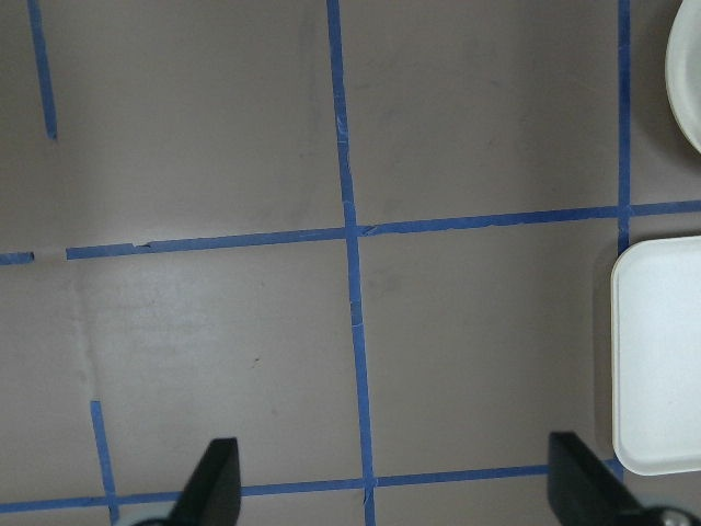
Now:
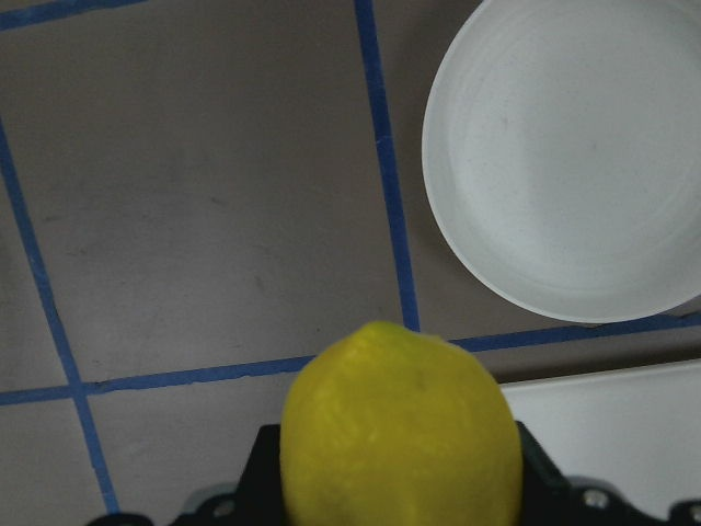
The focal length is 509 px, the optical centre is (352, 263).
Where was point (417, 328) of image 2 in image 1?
[628, 192]
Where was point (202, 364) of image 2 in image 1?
[458, 214]
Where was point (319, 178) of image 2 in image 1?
[573, 71]
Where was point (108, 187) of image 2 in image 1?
[413, 66]
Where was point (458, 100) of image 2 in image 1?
[684, 21]
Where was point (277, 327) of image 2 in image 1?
[523, 186]
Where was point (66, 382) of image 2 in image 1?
[343, 225]
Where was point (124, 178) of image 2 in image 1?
[426, 59]
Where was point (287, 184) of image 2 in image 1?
[549, 74]
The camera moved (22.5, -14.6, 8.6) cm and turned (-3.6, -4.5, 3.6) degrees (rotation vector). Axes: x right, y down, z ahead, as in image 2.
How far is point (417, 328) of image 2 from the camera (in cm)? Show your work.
Same point in image 1: (628, 192)
Lens distortion: small
With the camera's turn undone = (628, 192) rotated by (3.6, 4.5, -3.6) degrees = (680, 135)
Disparity in x = 680 - 417 = 263 px
Pixels from centre = 680 - 352 = 328 px
Depth = (focal length · move right - pixels from centre · move ahead) / disparity = (509 · 22.5 - 328 · 8.6) / 263 = (11452.5 - 2820.8) / 263 = 8631.7 / 263 = 32.8 cm
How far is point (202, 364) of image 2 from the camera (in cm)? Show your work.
Same point in image 1: (458, 214)
Lens distortion: small
With the camera's turn undone = (458, 214) rotated by (3.6, 4.5, -3.6) degrees = (497, 172)
Disparity in x = 497 - 202 = 295 px
Pixels from centre = 497 - 352 = 145 px
Depth = (focal length · move right - pixels from centre · move ahead) / disparity = (509 · 22.5 - 145 · 8.6) / 295 = (11452.5 - 1247) / 295 = 10205.5 / 295 = 34.6 cm
